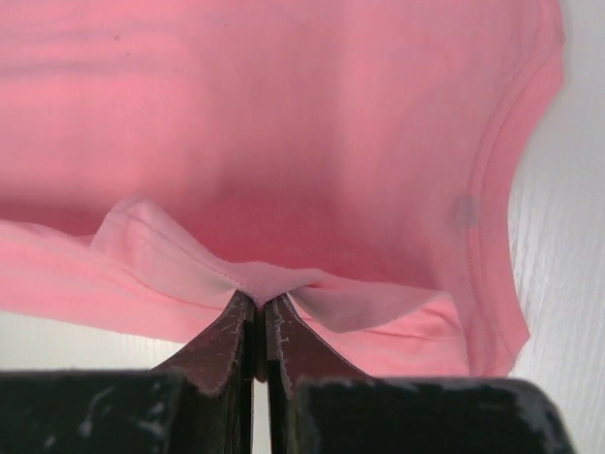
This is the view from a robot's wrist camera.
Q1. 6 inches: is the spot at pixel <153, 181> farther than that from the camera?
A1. yes

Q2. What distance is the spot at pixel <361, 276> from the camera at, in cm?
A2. 26.1

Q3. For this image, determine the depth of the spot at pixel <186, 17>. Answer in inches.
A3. 10.4

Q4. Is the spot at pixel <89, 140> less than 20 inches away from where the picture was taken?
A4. yes

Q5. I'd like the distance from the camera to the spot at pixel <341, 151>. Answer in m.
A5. 0.254

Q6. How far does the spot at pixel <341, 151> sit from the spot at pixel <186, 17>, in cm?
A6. 13.2

